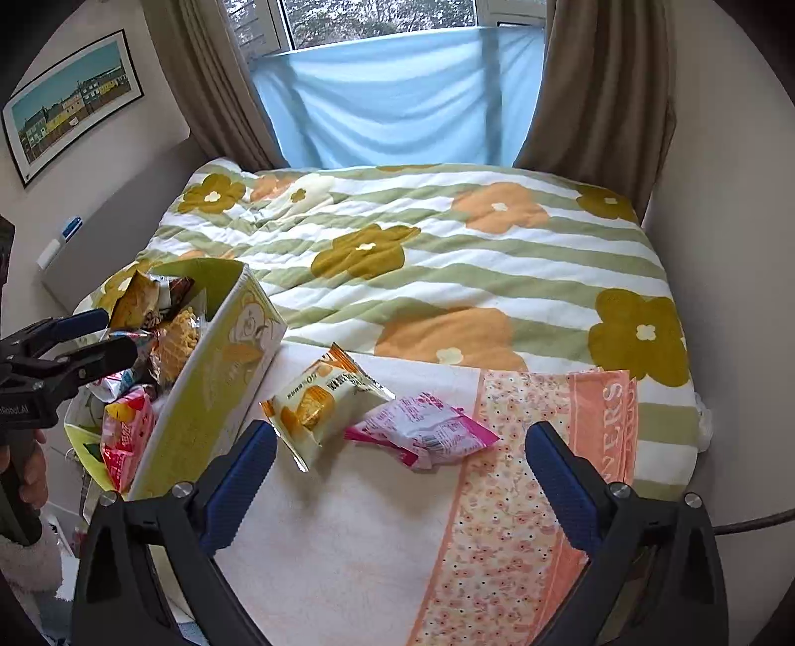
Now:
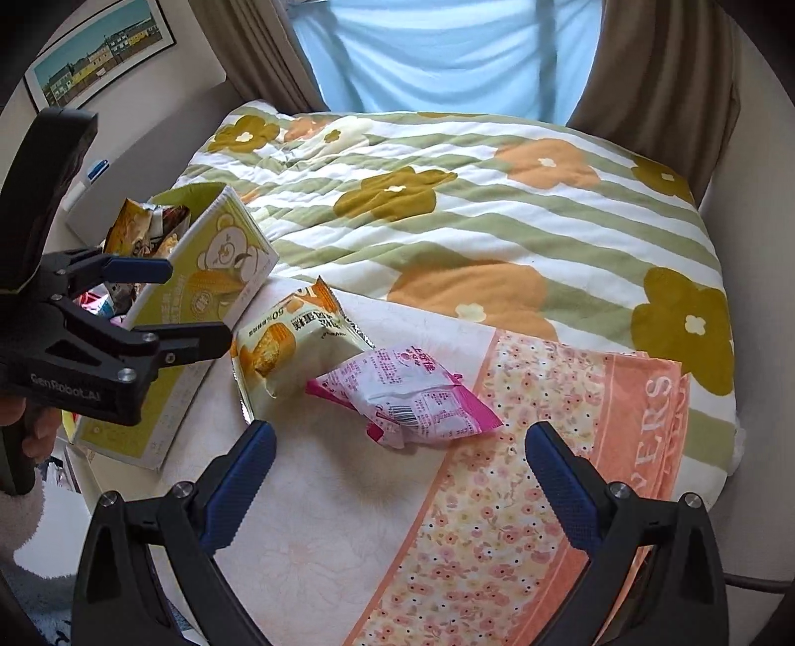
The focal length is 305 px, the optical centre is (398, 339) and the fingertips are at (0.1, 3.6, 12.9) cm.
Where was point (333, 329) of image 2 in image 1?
[362, 386]
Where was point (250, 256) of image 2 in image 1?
[267, 327]
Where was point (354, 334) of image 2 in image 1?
[377, 388]
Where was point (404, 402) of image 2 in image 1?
[430, 433]
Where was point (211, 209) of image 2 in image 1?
[237, 288]
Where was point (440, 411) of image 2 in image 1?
[455, 435]
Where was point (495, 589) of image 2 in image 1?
[520, 560]
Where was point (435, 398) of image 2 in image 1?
[450, 427]
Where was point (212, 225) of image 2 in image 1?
[238, 303]
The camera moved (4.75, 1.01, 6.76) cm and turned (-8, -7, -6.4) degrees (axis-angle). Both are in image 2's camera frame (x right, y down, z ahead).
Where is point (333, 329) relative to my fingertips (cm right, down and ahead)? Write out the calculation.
In image 1: (362, 386)
Lens distortion: small
Corrected for the turn = (362, 386) rotated by (8, 7, 6.4) degrees = (397, 341)
Parallax in x = 397 - 333 = 64 px
Pixels from centre = 397 - 398 = -1 px
Depth = (focal length * move right - pixels from centre * move ahead) / parallax = (305 * 4.75 - (-1) * 6.76) / 64 = (1448.75 - (-6.76)) / 64 = 1455.51 / 64 = 22.7 cm
Right of the camera = (x - centre x) * depth / focal length = (333 - 398) * 22.7 / 305 = -4.8 cm
Down from the camera = (y - centre y) * depth / focal length = (329 - 339) * 22.7 / 305 = -0.7 cm
Offset = (right, down, depth) - fingertips = (-4.8, -0.7, 22.7) - (0.1, 3.6, 12.9) = (-4.9, -4.3, 9.8) cm
Would closing now pinch that exact spot? no
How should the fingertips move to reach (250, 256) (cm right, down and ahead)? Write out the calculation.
In image 1: (267, 327)
Lens distortion: too large to triangulate
Depth by eye: about 29.1 cm
Right of the camera: about -15.8 cm
Down from the camera: about -8.9 cm
Offset = (right, down, depth) - fingertips = (-15.8, -8.9, 29.1) - (0.1, 3.6, 12.9) = (-15.9, -12.5, 16.2) cm
Would closing now pinch that exact spot? no
